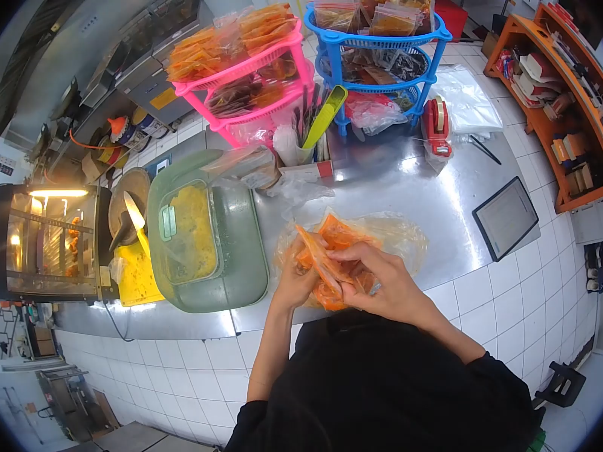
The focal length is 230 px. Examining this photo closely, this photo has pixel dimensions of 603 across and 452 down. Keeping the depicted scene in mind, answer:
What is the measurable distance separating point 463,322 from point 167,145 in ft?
9.481

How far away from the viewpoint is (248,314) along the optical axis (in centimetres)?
57.2

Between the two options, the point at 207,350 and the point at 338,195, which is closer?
the point at 338,195

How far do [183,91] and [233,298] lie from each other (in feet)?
1.694

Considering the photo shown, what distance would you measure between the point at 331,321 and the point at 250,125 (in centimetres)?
52.3

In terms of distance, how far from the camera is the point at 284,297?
336 millimetres

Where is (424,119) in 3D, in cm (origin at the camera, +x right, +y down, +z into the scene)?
(33.5, -28.7, 51.5)

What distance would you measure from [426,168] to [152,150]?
247.2 centimetres

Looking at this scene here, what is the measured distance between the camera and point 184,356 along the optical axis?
4.900 feet

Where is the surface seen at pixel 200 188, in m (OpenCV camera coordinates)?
(-0.301, -0.112, 0.641)

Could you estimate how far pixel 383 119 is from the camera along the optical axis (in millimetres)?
483

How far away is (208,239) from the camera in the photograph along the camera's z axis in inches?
22.39

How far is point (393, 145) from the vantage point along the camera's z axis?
0.613 meters

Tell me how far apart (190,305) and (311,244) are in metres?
0.540

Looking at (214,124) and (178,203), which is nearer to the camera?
(214,124)

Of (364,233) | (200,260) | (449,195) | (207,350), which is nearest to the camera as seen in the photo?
(364,233)

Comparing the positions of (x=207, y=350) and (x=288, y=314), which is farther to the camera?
(x=207, y=350)

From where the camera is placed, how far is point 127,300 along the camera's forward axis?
68.5 cm

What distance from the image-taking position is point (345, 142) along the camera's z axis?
66.2 centimetres

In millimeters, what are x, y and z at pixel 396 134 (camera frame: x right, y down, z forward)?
(281, -272, 608)

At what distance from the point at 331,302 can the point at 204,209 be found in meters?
0.442

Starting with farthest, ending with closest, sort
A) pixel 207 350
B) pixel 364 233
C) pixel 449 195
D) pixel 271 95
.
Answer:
pixel 207 350 > pixel 449 195 > pixel 271 95 > pixel 364 233

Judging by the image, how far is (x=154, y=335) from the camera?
64.6 cm
